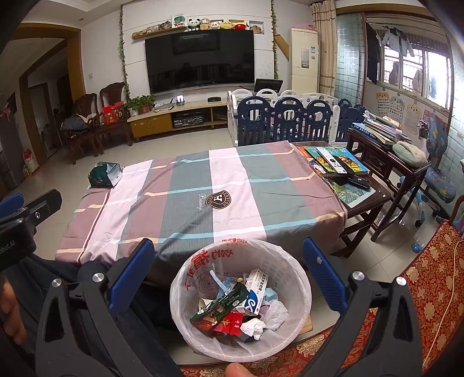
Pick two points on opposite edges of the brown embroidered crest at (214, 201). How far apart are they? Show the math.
True span ~ 7.9 cm
Edges: (206, 204), (230, 197)
Span in the image = sqrt((230 - 206)**2 + (204 - 197)**2) = 25 px
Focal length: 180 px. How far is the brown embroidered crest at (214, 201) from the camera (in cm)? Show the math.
Depth = focal length * true span / span in the image = 180 * 7.9 / 25 = 56.9 cm
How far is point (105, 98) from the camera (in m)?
2.181
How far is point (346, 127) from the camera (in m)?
1.818
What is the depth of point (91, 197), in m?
0.588
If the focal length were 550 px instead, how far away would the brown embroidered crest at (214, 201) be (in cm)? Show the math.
Depth = focal length * true span / span in the image = 550 * 7.9 / 25 = 173.8 cm
